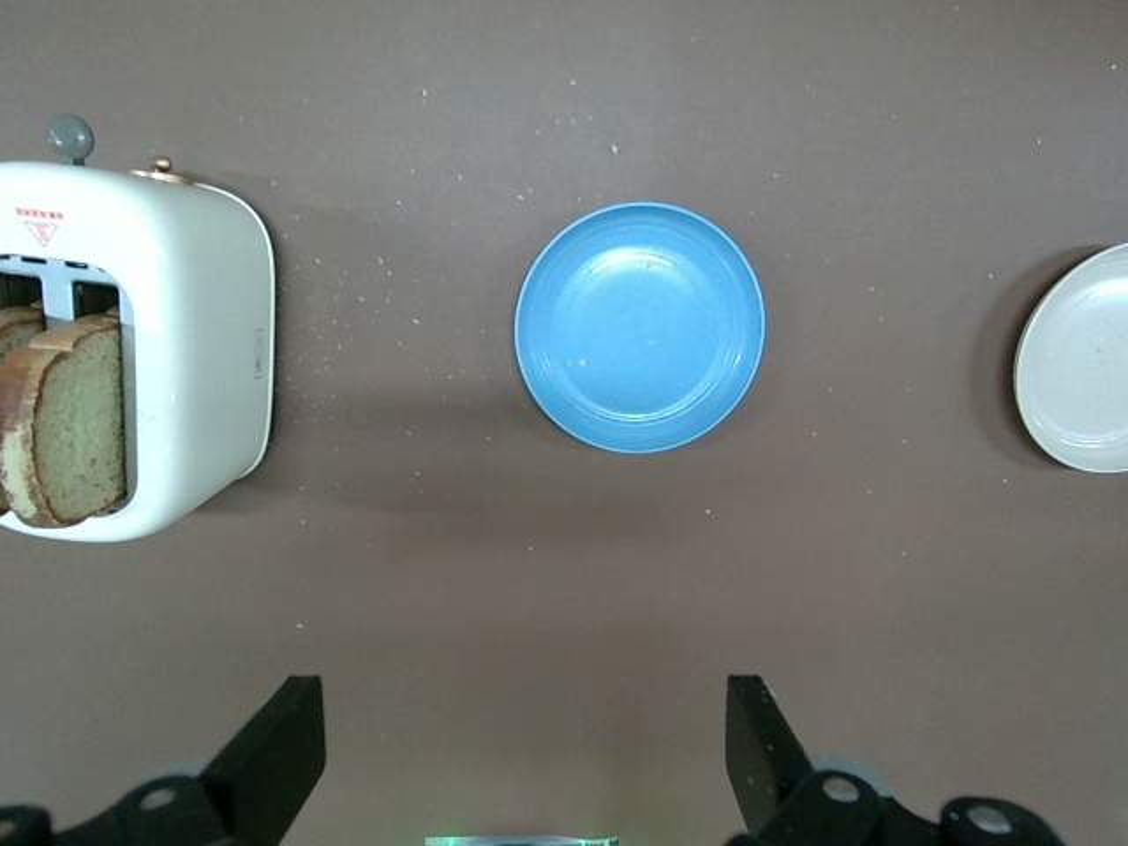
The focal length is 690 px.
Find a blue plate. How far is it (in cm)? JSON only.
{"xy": [638, 328], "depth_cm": 55.8}
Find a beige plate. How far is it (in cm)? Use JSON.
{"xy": [1076, 362], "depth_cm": 57.8}
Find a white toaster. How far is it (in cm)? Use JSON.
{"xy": [196, 337], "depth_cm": 41.3}
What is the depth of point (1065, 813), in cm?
71.4
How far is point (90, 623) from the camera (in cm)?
60.2
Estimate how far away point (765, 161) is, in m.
0.54
